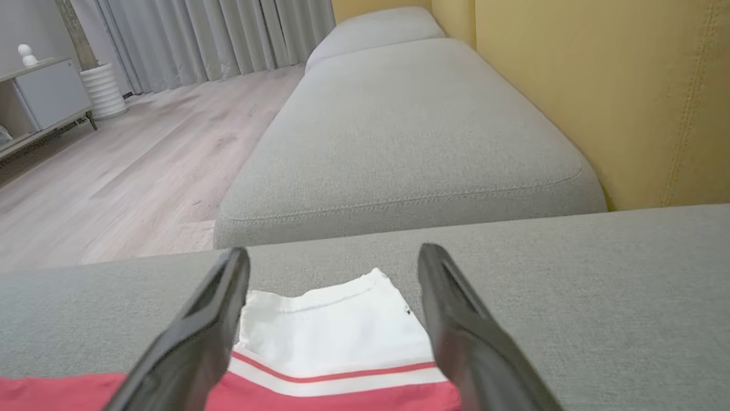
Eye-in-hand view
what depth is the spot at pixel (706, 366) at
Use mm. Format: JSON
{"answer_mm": 244}
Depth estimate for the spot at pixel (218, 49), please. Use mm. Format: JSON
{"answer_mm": 3604}
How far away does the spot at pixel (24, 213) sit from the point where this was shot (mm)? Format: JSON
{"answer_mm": 1672}
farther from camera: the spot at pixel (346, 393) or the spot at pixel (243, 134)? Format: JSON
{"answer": "spot at pixel (243, 134)"}
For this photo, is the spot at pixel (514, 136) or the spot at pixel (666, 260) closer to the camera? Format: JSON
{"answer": "spot at pixel (666, 260)"}
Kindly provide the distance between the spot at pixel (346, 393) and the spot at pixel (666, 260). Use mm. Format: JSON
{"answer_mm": 264}
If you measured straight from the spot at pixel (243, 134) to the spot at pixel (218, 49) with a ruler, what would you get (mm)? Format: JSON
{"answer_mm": 1918}
